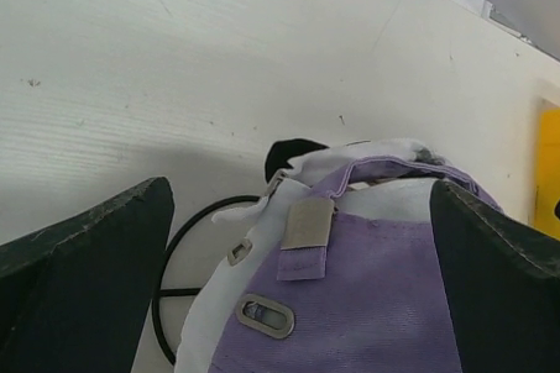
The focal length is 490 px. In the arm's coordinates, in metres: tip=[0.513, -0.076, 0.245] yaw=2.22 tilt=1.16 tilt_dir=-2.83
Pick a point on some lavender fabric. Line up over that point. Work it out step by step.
Lavender fabric: pixel (369, 355)
Going straight down, the gripper lands at: (109, 203)
Error right in the picture ≈ 0.026 m
Error up in the picture ≈ -0.051 m
Picture right, in the arm's axes = (cos(yaw), sin(yaw)) = (cos(2.22), sin(2.22)) = (-0.605, 0.797)
Picture up, in the arm's axes = (-sin(yaw), cos(yaw)) = (-0.797, -0.605)
Move = error right · picture right + error up · picture up = 0.026 · (-0.605, 0.797) + (-0.051) · (-0.797, -0.605) = (0.025, 0.052) m
Target = tip + move = (0.513, -0.076) + (0.025, 0.052) = (0.538, -0.024) m
Length of the move = √(0.025² + 0.052²) = 0.058 m
Lined up before the move (within 0.02 m)? 0.058 ≥ 0.02, so no
